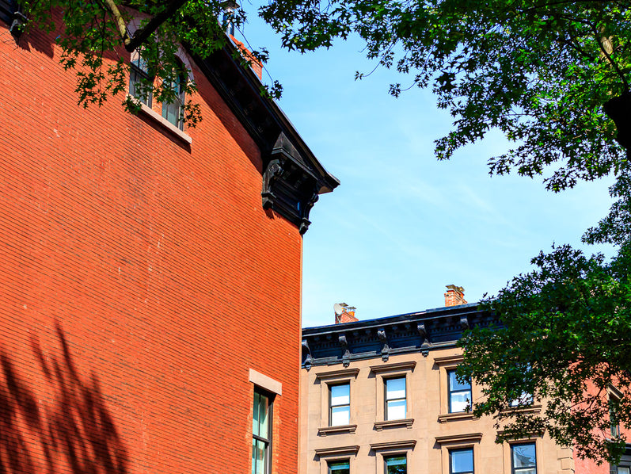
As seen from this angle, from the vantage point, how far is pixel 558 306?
19959 millimetres

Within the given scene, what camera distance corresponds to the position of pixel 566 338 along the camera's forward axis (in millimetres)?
19304

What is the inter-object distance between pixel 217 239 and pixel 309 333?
2167 cm

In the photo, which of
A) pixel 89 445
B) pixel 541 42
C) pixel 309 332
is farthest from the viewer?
pixel 309 332

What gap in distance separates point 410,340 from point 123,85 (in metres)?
29.4

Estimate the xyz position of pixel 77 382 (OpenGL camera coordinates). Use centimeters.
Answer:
(-429, -261, -1808)

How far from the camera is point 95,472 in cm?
1794

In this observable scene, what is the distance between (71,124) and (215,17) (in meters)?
5.58

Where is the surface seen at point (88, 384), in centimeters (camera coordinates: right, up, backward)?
(-414, -269, -1829)

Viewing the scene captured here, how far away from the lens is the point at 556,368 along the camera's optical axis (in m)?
19.8

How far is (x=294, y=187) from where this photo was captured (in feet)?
86.0

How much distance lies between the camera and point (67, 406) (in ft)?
58.2

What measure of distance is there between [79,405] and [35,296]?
2.12 metres

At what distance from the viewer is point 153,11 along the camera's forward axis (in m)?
14.6

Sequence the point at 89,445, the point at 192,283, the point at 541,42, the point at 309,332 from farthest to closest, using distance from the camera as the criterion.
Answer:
the point at 309,332
the point at 192,283
the point at 89,445
the point at 541,42

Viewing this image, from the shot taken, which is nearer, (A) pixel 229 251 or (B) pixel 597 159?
(B) pixel 597 159

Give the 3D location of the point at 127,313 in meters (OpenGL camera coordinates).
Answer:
(-3.67, -1.49, -19.65)

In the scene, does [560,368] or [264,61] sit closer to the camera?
[264,61]

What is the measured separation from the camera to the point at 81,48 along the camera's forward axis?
14.0 m

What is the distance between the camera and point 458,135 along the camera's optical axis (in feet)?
55.2

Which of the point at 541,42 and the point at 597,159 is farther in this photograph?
the point at 597,159

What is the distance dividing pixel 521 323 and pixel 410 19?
9556mm

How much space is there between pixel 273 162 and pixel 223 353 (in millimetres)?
5540
